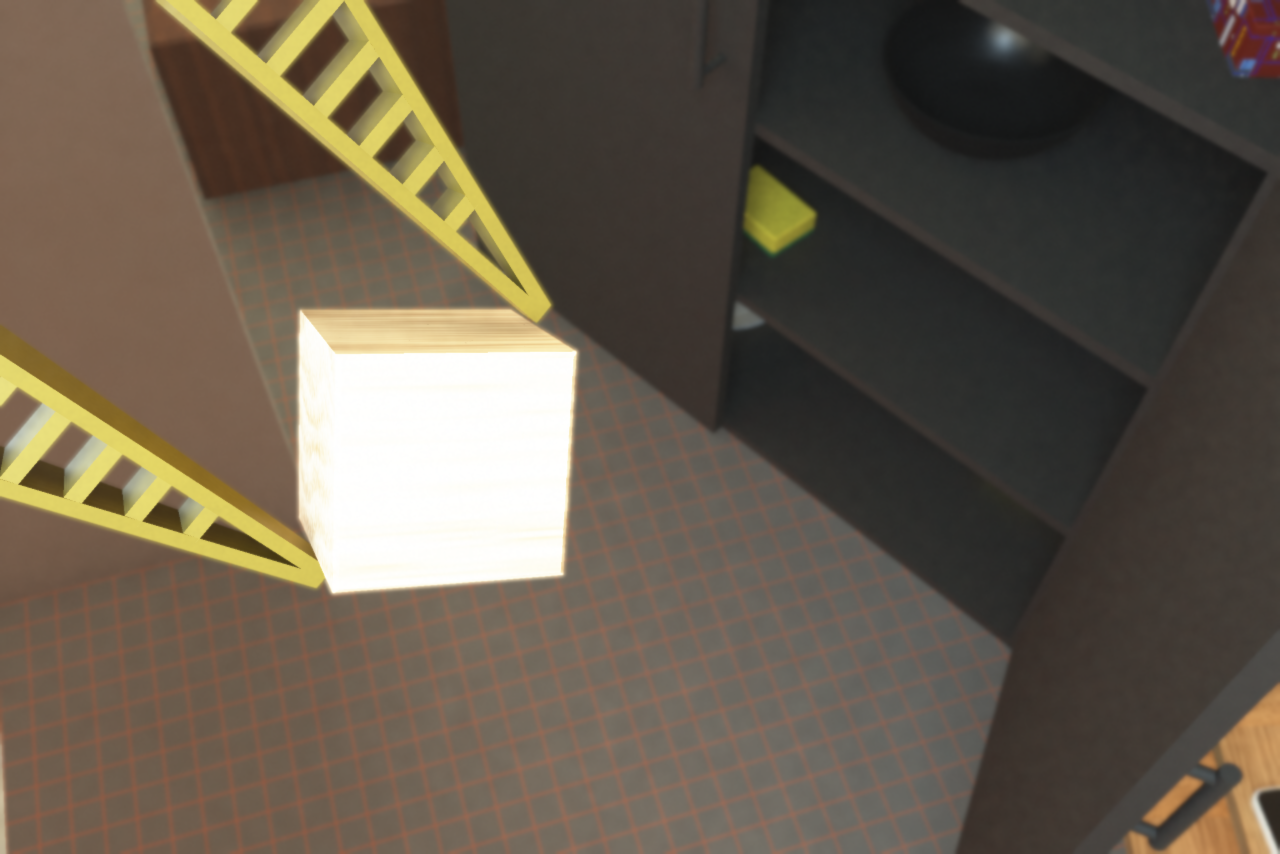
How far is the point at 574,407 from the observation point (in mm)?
1490

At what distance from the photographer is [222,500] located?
0.196 meters

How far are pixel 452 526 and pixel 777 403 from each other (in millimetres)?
1296

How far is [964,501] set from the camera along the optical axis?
55.56 inches

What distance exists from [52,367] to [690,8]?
3.045ft

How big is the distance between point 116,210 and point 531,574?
0.884m

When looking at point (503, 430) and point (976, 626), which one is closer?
point (503, 430)

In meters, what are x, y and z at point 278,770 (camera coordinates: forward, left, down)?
(1.251, 0.339, 0.322)

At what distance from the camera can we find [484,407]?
0.195m

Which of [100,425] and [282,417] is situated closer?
[100,425]

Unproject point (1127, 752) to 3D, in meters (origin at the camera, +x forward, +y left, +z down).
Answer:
(0.658, -0.241, 0.161)

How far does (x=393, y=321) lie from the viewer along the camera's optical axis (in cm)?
21.1

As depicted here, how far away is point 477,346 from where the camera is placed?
19.7 cm

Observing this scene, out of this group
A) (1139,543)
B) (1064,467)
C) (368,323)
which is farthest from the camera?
(1064,467)

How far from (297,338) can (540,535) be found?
1.395 meters

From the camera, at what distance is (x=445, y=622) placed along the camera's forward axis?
1339 mm

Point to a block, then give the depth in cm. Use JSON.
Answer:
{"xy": [433, 446], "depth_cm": 19.4}

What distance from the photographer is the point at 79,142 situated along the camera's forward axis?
0.929 metres
